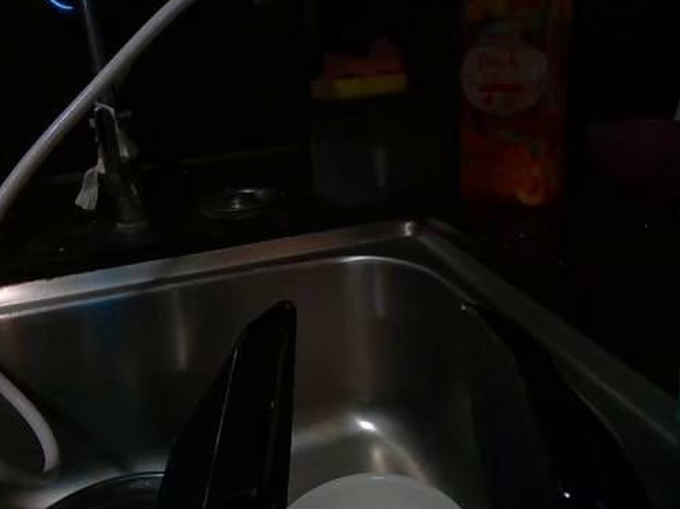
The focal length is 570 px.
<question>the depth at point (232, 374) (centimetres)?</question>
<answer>It's roughly 8.5cm from the lens.</answer>
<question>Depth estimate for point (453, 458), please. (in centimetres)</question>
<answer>It's 44.3cm away.</answer>
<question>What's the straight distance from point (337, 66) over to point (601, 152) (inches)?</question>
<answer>9.3in</answer>
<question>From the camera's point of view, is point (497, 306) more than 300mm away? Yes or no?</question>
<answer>Yes.</answer>
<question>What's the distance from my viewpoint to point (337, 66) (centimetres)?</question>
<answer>Around 50.2cm.</answer>
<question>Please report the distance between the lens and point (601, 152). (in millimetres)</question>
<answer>Depth: 440mm.</answer>
